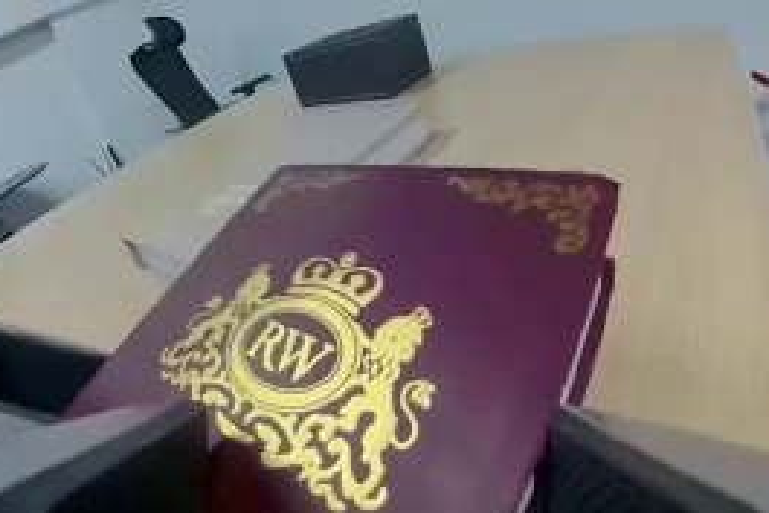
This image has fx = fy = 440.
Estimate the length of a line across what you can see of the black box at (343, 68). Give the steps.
Physical span: about 23.1 cm
Endpoints: (290, 82), (425, 48)
Span in pixels = sqrt((425 - 290)^2 + (82 - 48)^2) = 139 px
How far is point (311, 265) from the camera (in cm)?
11.6
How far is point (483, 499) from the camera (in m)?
0.07
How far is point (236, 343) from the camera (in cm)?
10.8
